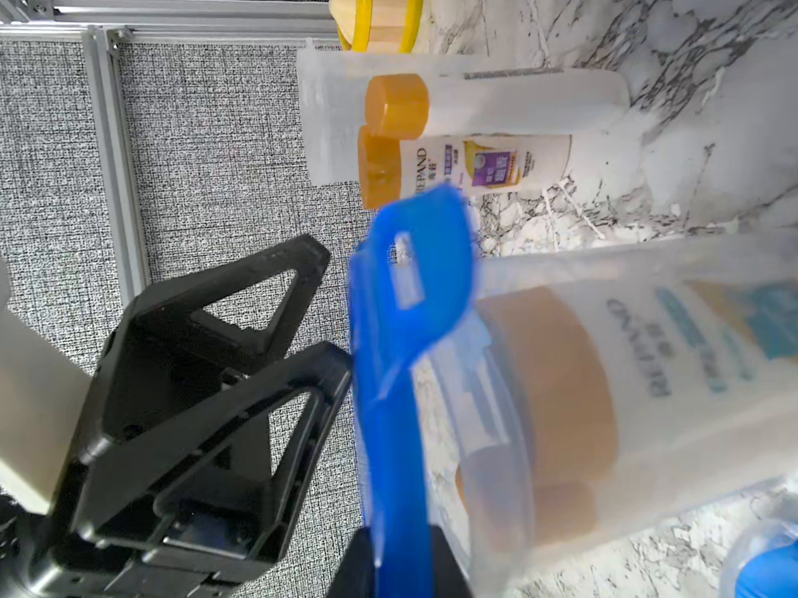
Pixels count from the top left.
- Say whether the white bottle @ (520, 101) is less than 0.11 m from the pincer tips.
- No.
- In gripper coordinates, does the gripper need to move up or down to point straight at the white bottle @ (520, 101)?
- Up.
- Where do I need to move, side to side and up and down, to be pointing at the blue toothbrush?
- Right by 0.133 m; down by 0.056 m.
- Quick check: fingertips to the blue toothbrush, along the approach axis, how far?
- 0.032 m.
